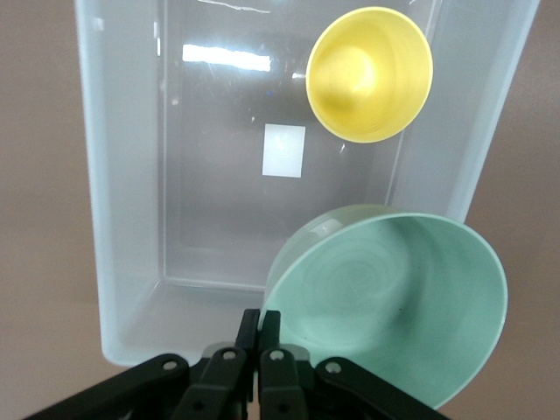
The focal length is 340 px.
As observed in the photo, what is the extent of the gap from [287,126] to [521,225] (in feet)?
0.826

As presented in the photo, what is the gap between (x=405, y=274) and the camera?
20.0cm

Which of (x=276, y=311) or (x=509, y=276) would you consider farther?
(x=509, y=276)

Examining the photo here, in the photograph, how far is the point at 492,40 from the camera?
0.676ft

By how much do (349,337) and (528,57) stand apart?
10.83 inches

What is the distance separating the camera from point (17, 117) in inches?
11.44

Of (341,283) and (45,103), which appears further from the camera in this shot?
(45,103)

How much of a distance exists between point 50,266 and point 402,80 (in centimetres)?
36.7

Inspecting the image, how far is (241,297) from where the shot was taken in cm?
34.5

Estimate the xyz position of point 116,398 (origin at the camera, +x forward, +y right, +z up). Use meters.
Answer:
(0.093, -0.046, -0.051)

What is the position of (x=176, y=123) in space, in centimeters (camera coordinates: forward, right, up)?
(29.5, -9.3, 7.8)

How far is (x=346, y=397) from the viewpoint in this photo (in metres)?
0.099

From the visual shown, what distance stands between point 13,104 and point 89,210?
4.19 inches

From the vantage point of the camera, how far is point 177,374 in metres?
0.106

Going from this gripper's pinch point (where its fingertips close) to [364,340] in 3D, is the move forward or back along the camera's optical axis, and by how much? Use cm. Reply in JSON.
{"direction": "forward", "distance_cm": 4.5}

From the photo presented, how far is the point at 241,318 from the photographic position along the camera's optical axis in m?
0.318

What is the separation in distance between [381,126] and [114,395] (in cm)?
21.6

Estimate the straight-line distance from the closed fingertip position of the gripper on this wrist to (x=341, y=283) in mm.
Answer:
62

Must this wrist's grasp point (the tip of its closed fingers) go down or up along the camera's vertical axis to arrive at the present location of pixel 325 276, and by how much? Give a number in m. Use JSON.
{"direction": "up", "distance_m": 0.026}

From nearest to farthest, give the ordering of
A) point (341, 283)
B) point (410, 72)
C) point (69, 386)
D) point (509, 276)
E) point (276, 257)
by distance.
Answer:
point (276, 257) → point (341, 283) → point (410, 72) → point (509, 276) → point (69, 386)

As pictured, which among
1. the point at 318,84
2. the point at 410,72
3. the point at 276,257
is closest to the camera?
the point at 276,257

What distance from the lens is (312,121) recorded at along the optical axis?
29.7 centimetres

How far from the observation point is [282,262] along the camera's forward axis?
0.526 ft

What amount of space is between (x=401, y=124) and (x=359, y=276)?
10.3cm

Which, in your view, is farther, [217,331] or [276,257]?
[217,331]

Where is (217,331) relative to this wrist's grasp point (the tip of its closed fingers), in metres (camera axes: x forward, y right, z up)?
(0.135, -0.047, -0.042)

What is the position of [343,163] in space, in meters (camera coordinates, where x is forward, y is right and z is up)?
(0.310, 0.055, 0.046)
